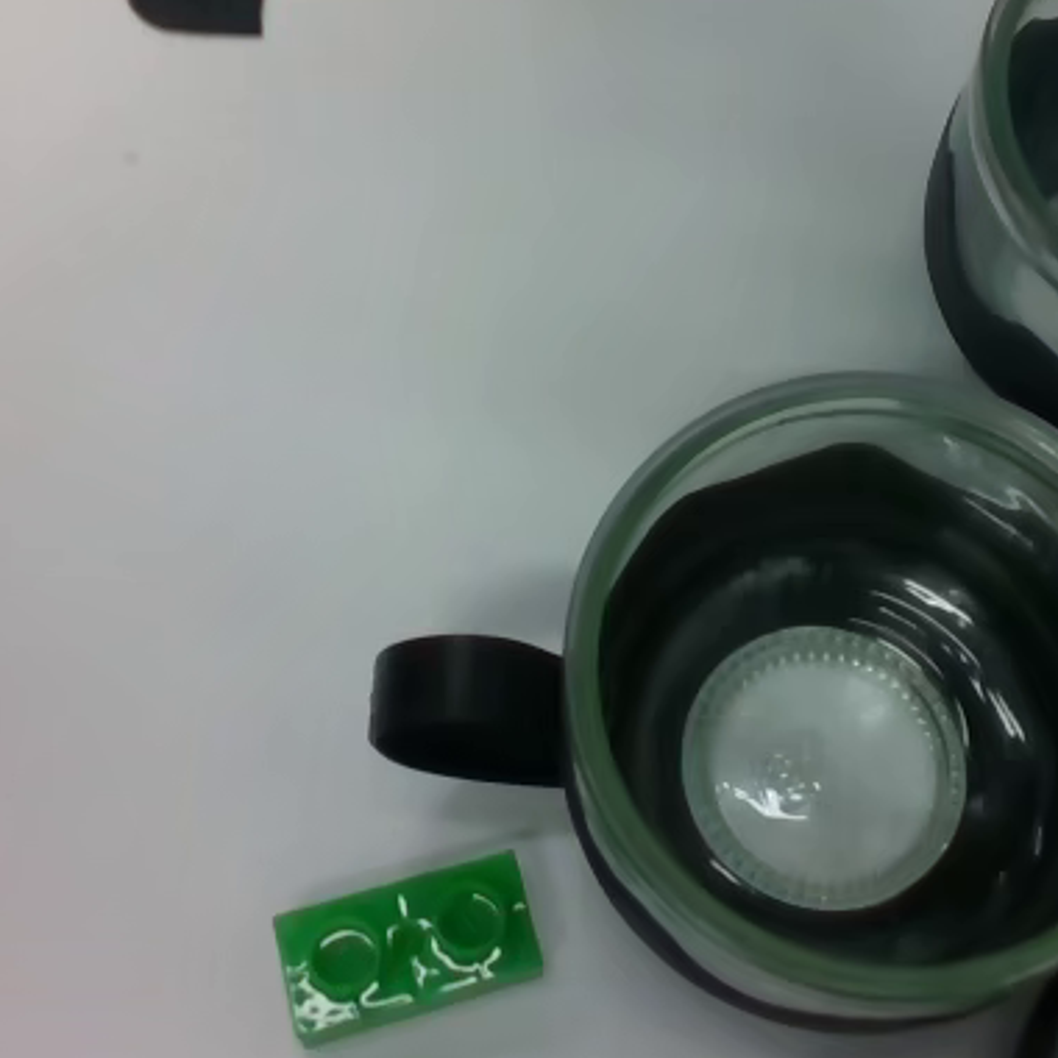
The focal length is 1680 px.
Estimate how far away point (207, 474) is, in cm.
24.4
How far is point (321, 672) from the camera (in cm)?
23.5
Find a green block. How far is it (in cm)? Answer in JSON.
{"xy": [405, 950], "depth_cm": 21.6}
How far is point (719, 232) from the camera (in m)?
0.27
